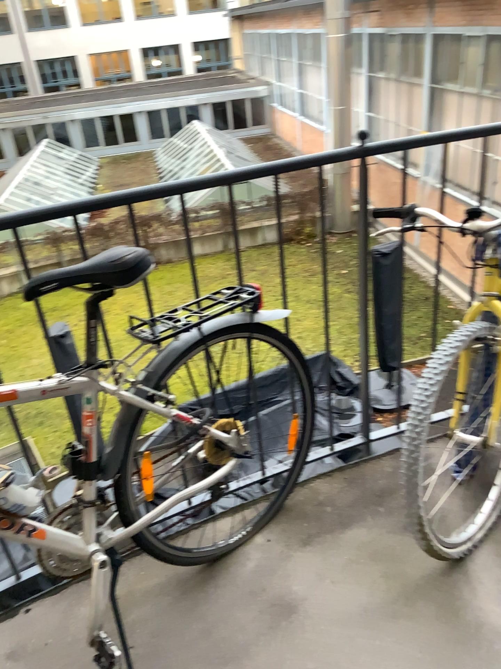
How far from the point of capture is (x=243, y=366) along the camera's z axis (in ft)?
4.98

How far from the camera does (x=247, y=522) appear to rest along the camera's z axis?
1659 mm

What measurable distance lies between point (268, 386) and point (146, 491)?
1.46 ft

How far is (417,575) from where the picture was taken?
1.47 meters

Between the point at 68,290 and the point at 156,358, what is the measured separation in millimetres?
254

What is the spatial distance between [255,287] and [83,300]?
20.2 inches

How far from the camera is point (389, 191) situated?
1529mm

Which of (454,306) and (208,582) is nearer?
(208,582)

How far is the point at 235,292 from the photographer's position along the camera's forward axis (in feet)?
4.64

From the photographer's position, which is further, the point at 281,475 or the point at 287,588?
the point at 281,475

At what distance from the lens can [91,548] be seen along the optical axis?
4.40ft

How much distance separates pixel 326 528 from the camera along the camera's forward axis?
1.63 meters

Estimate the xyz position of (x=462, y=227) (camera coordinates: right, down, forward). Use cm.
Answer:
(56, -26, 145)

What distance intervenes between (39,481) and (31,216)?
56 centimetres

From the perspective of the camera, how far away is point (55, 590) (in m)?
1.53

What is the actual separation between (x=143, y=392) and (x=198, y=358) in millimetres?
192

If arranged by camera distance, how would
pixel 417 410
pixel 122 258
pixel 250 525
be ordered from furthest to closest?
pixel 250 525, pixel 417 410, pixel 122 258

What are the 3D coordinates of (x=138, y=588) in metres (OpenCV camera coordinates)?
(-0.30, 0.71, 1.51)

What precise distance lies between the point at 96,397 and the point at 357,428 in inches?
37.5

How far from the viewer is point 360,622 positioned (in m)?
1.37

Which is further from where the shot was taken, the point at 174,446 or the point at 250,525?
the point at 250,525

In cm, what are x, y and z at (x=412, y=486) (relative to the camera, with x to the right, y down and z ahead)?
(43, 41, 145)

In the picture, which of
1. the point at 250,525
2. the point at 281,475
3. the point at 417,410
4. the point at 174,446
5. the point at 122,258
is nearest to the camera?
the point at 122,258
